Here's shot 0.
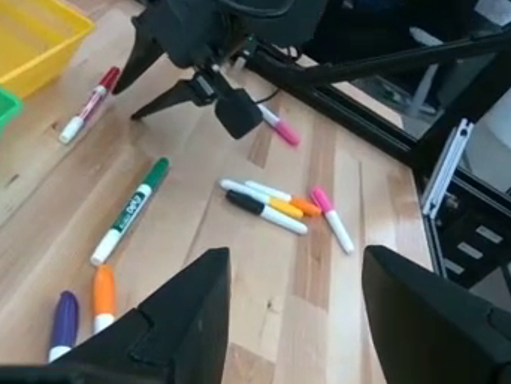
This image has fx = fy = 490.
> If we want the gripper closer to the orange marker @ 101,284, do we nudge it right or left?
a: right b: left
b
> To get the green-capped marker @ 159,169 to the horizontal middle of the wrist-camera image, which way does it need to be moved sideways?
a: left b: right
b
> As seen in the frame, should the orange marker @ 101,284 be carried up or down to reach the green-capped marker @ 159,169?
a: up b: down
a
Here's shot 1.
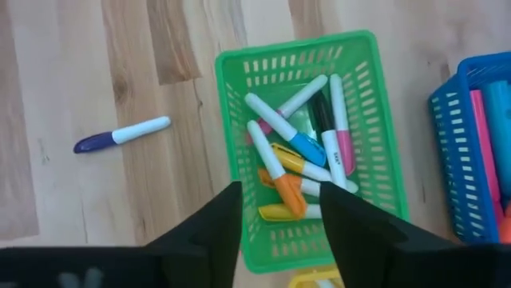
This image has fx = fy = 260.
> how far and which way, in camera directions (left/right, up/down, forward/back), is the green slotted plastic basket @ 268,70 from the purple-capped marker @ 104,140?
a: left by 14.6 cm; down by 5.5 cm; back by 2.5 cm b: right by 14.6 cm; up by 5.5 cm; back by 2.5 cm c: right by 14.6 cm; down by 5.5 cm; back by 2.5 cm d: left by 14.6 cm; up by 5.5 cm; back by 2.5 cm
b
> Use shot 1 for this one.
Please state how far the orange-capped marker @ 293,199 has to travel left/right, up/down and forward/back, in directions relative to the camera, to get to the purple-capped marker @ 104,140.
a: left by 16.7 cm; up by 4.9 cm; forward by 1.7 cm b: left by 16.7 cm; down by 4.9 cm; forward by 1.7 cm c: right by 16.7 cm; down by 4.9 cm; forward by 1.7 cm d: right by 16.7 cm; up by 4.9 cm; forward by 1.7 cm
a
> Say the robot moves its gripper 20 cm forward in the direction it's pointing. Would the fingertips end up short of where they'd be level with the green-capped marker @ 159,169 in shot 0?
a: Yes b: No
a
